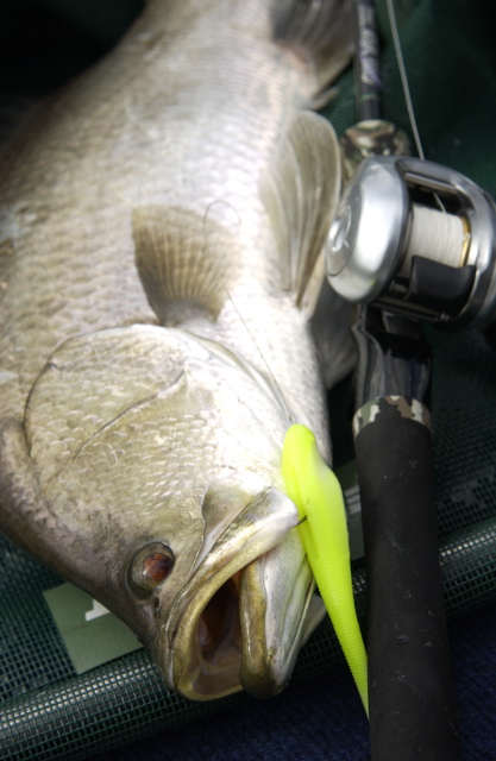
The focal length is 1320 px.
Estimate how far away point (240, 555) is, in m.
0.44
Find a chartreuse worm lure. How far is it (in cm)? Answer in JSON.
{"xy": [325, 541], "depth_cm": 46.1}
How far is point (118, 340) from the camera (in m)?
0.53
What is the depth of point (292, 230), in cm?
58.8
